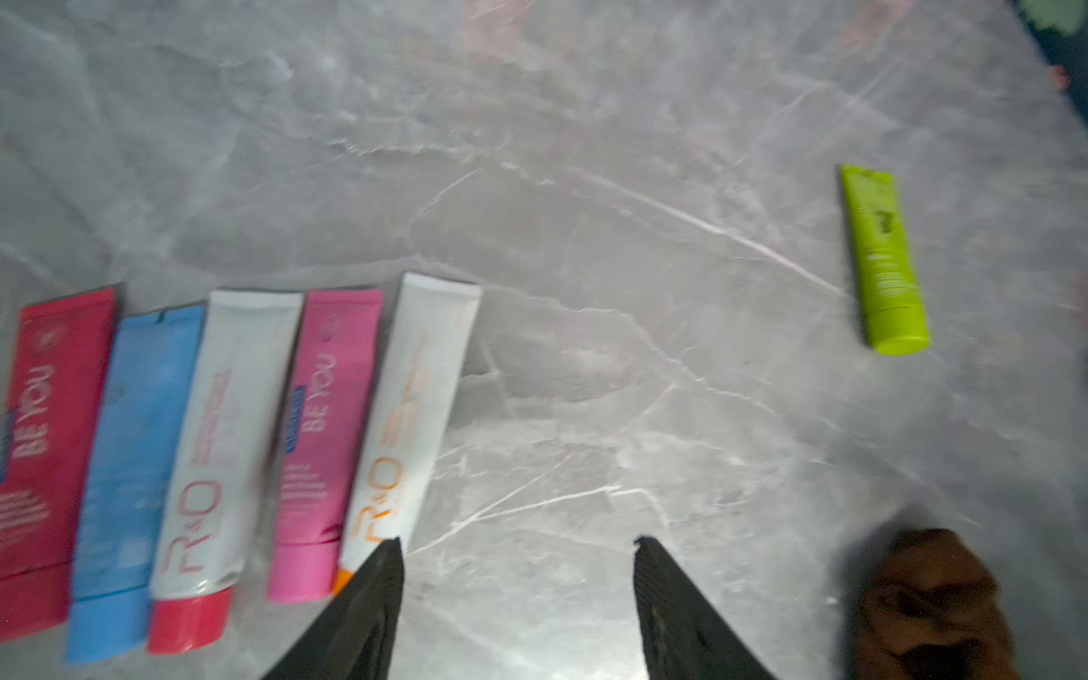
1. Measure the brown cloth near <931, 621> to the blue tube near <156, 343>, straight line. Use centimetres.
About 44.6 cm apart.
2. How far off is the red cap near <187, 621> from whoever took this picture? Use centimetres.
Close to 15.8 cm.
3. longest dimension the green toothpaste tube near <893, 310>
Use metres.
Somewhere around 0.146 m.
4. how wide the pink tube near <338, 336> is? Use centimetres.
3.5 cm or so.
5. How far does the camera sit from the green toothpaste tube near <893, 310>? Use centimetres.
25.6 cm from the camera.
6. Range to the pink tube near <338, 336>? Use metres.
0.209 m.
